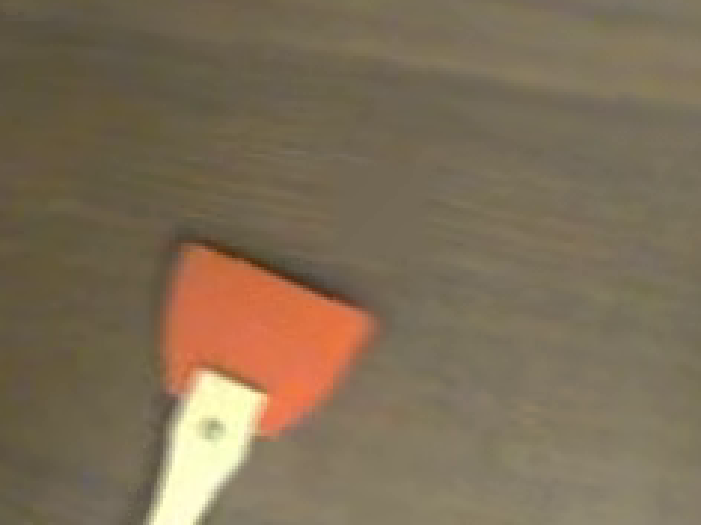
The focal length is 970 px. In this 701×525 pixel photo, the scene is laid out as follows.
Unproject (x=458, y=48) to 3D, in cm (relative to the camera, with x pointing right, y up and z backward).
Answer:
(5.6, 10.8, -49.6)

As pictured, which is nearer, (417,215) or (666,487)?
(666,487)

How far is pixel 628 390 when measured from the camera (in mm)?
441

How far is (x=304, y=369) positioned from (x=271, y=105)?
0.461ft

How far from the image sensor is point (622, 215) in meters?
0.46

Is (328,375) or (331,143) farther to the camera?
(331,143)

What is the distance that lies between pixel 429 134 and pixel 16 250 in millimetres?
218

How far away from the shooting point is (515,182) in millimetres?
474

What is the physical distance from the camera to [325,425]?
46.0 centimetres

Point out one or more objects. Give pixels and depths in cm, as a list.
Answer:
- scraper (233, 425): 45.1 cm

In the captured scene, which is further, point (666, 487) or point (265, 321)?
point (265, 321)

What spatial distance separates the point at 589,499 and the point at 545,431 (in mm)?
37

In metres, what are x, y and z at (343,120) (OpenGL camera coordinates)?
(-0.002, 0.072, -0.497)

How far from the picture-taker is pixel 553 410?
0.44 metres

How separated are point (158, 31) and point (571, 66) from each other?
217 mm

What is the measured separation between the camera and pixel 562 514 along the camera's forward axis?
432 millimetres

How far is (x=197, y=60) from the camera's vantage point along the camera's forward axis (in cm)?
51.8

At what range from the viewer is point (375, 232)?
47.9 centimetres
